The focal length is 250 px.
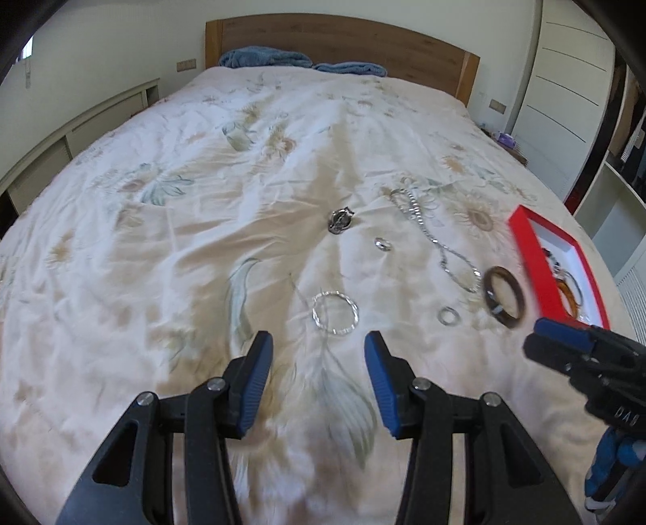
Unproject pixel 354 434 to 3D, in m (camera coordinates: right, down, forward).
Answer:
(0.023, 0.110, 0.140)

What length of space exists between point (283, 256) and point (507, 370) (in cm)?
24.8

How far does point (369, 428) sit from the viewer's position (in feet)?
0.473

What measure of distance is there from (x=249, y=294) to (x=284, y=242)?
0.065 m

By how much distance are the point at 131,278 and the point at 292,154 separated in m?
0.286

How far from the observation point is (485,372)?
0.176 meters

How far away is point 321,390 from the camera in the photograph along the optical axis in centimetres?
16.1

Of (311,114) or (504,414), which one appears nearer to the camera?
(504,414)

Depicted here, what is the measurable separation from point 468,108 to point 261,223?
6.650ft

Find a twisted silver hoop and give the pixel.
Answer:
[334, 313]

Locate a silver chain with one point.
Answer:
(436, 238)

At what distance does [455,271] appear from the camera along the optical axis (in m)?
0.246

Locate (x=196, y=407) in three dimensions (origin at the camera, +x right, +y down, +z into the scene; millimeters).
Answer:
(-39, 43, 63)

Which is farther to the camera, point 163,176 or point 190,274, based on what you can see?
point 163,176

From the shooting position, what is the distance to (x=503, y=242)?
11.27 inches

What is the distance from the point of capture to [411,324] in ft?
0.666

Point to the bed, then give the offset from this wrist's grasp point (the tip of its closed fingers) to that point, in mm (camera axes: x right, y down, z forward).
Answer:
(161, 250), offset (-156, -56, 78)

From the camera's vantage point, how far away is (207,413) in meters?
0.061

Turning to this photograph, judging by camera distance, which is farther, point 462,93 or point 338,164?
point 462,93

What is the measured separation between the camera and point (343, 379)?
168mm
